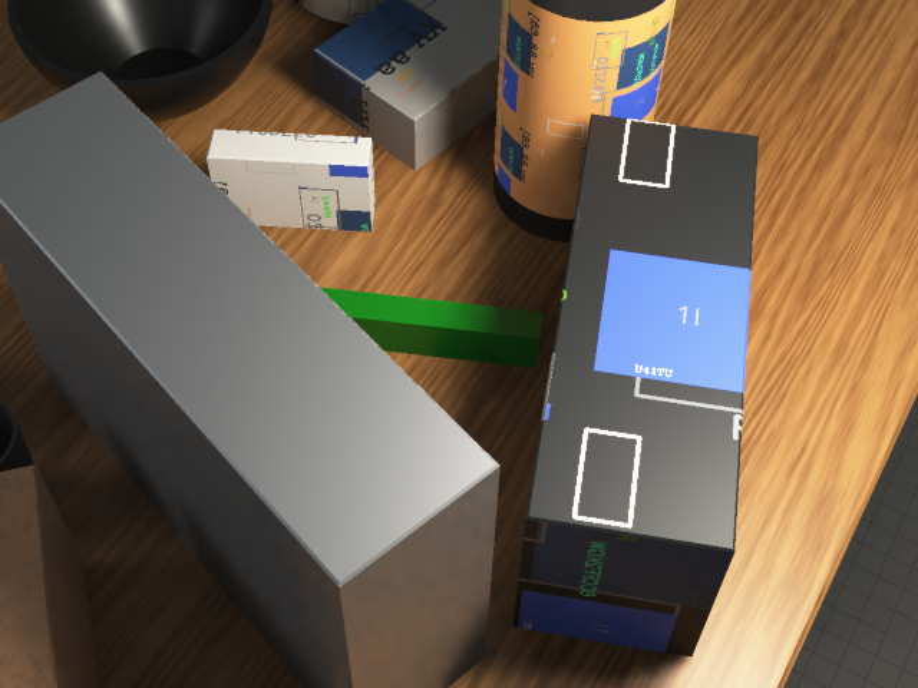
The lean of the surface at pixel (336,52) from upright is 90°.
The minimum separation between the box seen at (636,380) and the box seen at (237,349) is 15 mm.
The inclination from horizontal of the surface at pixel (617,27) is 90°.
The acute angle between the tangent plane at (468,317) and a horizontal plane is 0°.
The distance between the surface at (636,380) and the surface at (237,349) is 132 mm.
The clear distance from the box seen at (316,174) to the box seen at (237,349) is 50 mm.
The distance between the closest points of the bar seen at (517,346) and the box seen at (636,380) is 7 mm.
